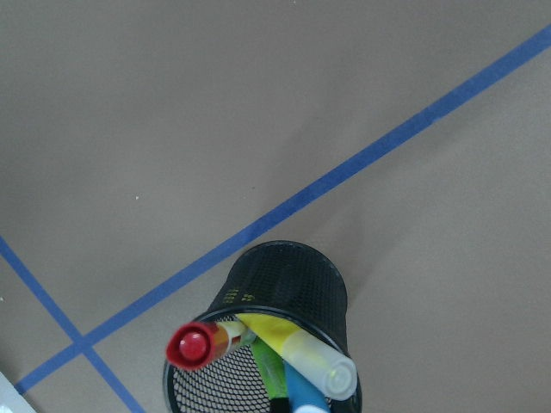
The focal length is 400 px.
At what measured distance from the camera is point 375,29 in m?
0.22

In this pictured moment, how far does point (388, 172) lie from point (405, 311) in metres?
0.09

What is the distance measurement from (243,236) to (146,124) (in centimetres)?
9.5

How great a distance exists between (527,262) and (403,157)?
10.0cm

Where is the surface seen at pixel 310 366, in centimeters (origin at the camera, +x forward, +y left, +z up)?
(14.8, -1.3, -6.0)

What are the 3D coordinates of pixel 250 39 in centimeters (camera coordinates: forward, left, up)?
(23.3, 1.5, 9.8)

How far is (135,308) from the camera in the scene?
0.935 feet

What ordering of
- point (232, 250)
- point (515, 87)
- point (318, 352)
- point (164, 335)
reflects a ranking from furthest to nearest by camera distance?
point (164, 335) > point (232, 250) > point (515, 87) > point (318, 352)

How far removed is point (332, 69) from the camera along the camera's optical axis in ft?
0.76

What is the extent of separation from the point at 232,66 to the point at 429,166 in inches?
5.19

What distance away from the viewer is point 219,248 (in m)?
0.27

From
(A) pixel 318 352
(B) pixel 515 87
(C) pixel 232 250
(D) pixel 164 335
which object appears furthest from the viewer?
(D) pixel 164 335

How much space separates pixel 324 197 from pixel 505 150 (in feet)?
0.35

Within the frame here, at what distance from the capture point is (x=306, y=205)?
251mm

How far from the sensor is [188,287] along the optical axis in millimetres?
276

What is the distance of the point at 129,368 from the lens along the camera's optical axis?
0.978 ft

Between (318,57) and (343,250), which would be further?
(343,250)

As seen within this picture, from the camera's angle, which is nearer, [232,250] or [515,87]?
[515,87]

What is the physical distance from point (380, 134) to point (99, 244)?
7.96 inches

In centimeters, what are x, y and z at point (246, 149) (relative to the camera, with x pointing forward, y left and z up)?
(24.8, 1.8, 3.5)

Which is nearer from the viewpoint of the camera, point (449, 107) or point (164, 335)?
point (449, 107)

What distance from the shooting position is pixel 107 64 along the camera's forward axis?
248mm

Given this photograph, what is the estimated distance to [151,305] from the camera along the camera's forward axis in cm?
28.3
